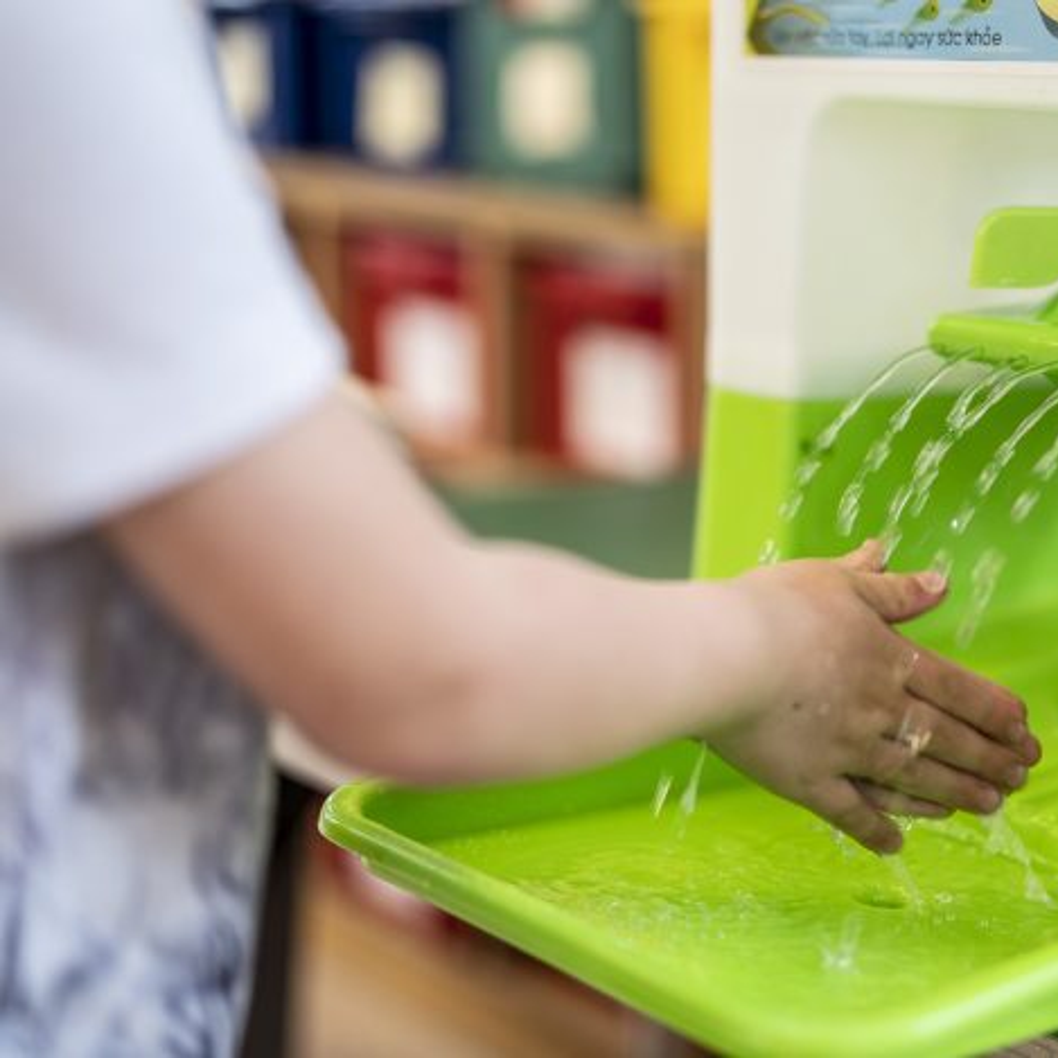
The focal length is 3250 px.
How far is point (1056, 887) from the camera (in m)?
1.469
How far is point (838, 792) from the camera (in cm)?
139.1
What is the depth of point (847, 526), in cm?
156.7
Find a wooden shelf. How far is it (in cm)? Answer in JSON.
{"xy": [470, 208], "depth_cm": 306.9}
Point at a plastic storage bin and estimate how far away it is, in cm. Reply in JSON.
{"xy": [418, 337], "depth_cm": 327.5}
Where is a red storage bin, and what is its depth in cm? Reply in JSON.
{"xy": [605, 371], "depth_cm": 300.8}
